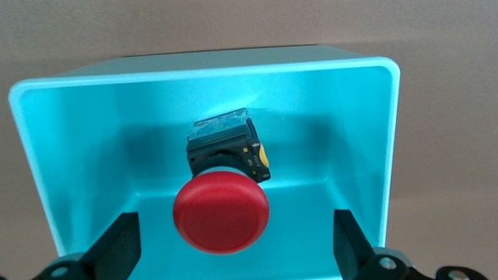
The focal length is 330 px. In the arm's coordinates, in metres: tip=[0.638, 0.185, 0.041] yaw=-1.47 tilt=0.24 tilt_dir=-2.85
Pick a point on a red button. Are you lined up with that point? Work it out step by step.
Red button: at (221, 209)
Where the gripper would land: (239, 166)
Error right in the image ≈ -0.005 m
Error up in the image ≈ 0.030 m, ignoring height (the point only appears below the landing spot because of the viewpoint)
Image right, in the arm's axes = (cos(yaw), sin(yaw)) = (cos(-1.47), sin(-1.47)) = (0.101, -0.995)
Image up, in the arm's axes = (-sin(yaw), cos(yaw)) = (0.995, 0.101)
Move = error right × image right + error up × image up = -0.005 × (0.101, -0.995) + 0.030 × (0.995, 0.101) = (0.029, 0.008) m
New position = tip + move = (0.638, 0.185) + (0.029, 0.008) = (0.667, 0.193) m
Length of the move = √(0.029² + 0.008²) = 0.030 m
Lined up (within 0.02 m)? 0.030 ≥ 0.02, so no
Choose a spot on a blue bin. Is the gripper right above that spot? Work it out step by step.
Blue bin: at (104, 126)
Where the gripper would land: (239, 166)
Error right in the image ≈ -0.071 m
Error up in the image ≈ 0.039 m
Image right, in the arm's axes = (cos(yaw), sin(yaw)) = (cos(-1.47), sin(-1.47)) = (0.101, -0.995)
Image up, in the arm's axes = (-sin(yaw), cos(yaw)) = (0.995, 0.101)
Move = error right × image right + error up × image up = -0.071 × (0.101, -0.995) + 0.039 × (0.995, 0.101) = (0.032, 0.075) m
New position = tip + move = (0.638, 0.185) + (0.032, 0.075) = (0.670, 0.260) m
Length of the move = √(0.032² + 0.075²) = 0.082 m
Lined up (within 0.02 m)? 0.082 ≥ 0.02, so no
